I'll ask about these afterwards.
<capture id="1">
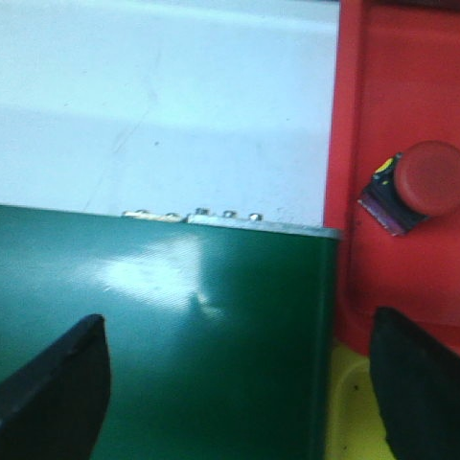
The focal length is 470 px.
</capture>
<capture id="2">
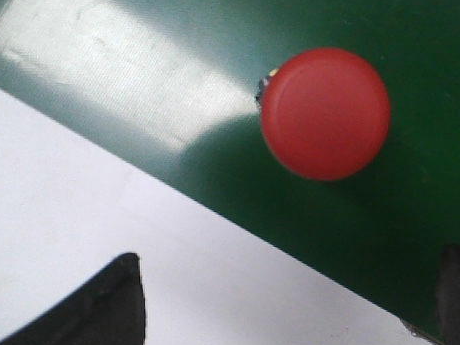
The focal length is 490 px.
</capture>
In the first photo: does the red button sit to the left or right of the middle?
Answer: Right
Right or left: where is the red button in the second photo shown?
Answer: Right
